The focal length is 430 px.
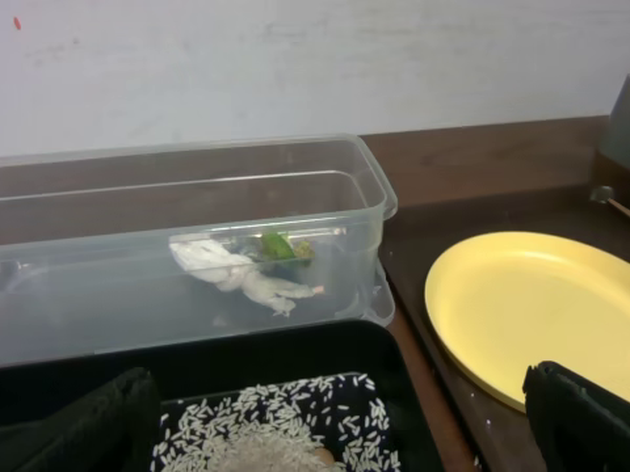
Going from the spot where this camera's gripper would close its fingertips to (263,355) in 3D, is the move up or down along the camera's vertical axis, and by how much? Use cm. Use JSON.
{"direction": "down", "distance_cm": 4.1}

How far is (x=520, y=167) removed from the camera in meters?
0.52

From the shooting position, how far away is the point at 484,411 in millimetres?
253

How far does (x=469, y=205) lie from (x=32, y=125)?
0.53 m

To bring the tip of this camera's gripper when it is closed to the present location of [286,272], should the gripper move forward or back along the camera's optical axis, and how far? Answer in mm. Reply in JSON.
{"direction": "forward", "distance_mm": 184}

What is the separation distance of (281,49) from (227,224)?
1.203 ft

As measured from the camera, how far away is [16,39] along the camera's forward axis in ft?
1.61

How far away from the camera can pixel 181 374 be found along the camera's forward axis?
0.866 ft

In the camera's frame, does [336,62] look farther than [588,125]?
No

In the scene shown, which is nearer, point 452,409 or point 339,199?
point 452,409

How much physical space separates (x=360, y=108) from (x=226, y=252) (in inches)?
15.82

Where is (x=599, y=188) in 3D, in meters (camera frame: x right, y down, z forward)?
(0.312, -0.053, 0.447)

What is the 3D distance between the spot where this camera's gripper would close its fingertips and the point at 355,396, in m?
0.18

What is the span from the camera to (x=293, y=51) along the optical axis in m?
0.54

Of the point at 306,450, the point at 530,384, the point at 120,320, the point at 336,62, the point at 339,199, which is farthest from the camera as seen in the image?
the point at 336,62

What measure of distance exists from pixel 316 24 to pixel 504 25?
0.26 m

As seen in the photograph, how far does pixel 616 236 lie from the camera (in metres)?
0.39

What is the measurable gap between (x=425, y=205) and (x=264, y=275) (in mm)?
225

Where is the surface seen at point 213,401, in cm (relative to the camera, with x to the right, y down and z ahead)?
(-6.3, 10.3, 26.7)

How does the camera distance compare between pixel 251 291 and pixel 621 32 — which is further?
pixel 621 32

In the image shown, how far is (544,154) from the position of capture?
0.55m

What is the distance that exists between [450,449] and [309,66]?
18.68 inches

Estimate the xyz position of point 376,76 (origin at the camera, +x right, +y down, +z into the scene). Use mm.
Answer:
(84, -217, 575)

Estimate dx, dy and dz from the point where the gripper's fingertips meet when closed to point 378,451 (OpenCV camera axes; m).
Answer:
(0.031, 0.087, 0.141)

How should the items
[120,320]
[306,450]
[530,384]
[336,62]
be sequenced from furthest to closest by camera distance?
[336,62] > [120,320] > [306,450] > [530,384]

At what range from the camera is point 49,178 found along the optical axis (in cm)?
34.6

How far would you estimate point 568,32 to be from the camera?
0.59m
